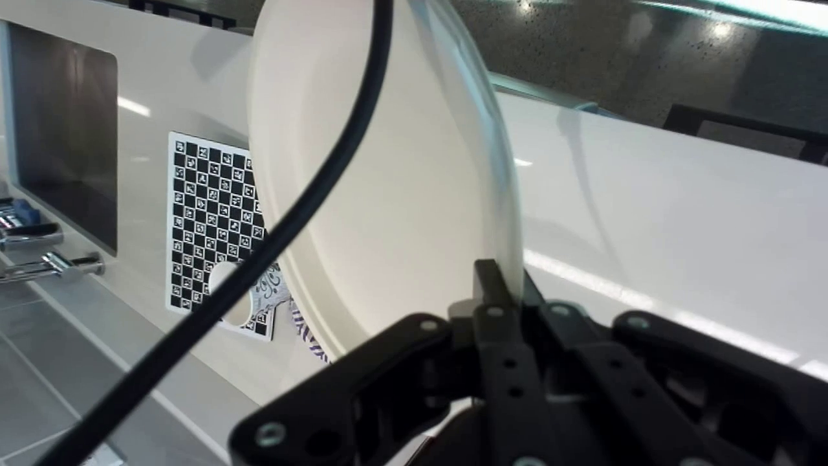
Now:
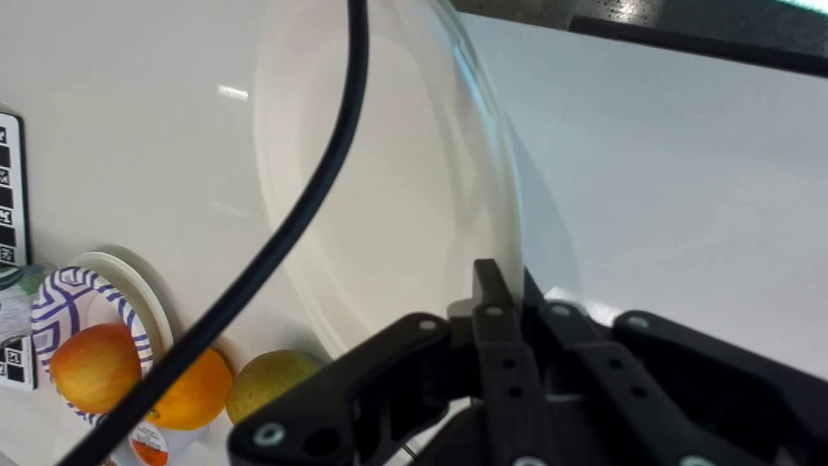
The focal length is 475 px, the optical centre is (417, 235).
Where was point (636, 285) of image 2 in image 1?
[715, 283]
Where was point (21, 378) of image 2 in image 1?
[263, 332]
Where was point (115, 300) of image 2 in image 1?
hidden
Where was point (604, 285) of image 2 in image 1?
[694, 282]
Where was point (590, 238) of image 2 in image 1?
[686, 253]
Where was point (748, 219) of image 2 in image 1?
[785, 246]
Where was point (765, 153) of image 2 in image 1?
[796, 208]
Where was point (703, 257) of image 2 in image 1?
[758, 267]
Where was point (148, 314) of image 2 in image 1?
hidden
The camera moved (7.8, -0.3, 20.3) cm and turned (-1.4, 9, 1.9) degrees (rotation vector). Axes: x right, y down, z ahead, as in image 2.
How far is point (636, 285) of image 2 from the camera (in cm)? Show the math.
Match in image 1: (715, 283)
Lens distortion: small
Without the rotation = (715, 283) rotated by (1.4, -9, -1.9) degrees = (620, 260)
Shift in y = 260 − 285 = -25 px
Pixels from centre = 260 − 235 = 25 px
Depth = (focal length × move down − pixels from centre × move ahead) ÷ shift = (475 × (-0.3) − 25 × 20.3) ÷ (-25) = (-142.5 − 507.5) ÷ (-25) = -650 ÷ (-25) = 26.0 cm
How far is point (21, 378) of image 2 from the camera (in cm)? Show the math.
Match in image 1: (263, 332)
Lens distortion: small
Without the rotation = (263, 332) rotated by (1.4, -9, -1.9) degrees = (180, 333)
Shift in x = 180 − 21 = 159 px
Pixels from centre = 180 − 417 = -237 px
Depth = (focal length × move right − pixels from centre × move ahead) ÷ shift = (475 × 7.8 − (-237) × 20.3) ÷ 159 = (3705 − (-4811.1)) ÷ 159 = 8516.1 ÷ 159 = 53.6 cm
